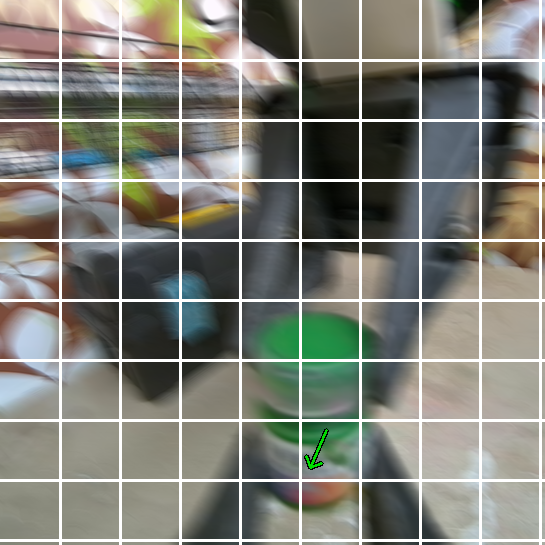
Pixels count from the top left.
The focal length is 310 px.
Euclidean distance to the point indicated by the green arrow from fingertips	2.8 cm
